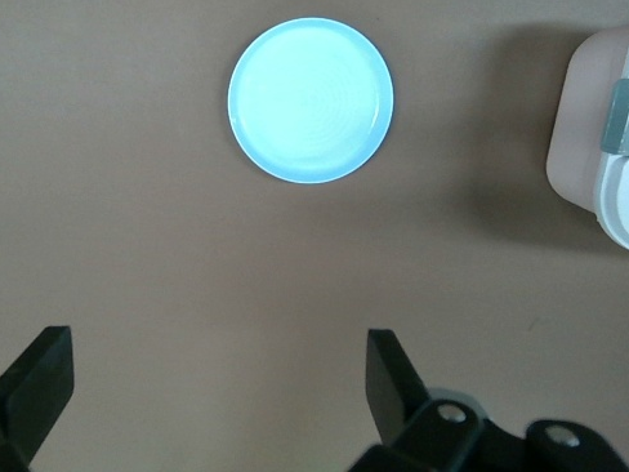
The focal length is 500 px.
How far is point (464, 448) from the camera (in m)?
0.094
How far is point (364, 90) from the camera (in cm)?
57.5
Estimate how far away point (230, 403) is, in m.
0.649
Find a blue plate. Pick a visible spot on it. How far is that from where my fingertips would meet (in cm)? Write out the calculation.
Where the fingertips would meet: at (218, 357), depth ≈ 16.4 cm
Blue plate: at (311, 88), depth ≈ 57.8 cm
Ahead = object depth - fingertip depth = 57.8 - 16.4 = 41.4 cm
Right of the fingertips ≈ 8.1 cm
Down from the fingertips ≈ -15.4 cm
Distance = √(ahead² + right² + down²) = √(41.4² + 8.1² + (-15.4)²) = 44.9 cm
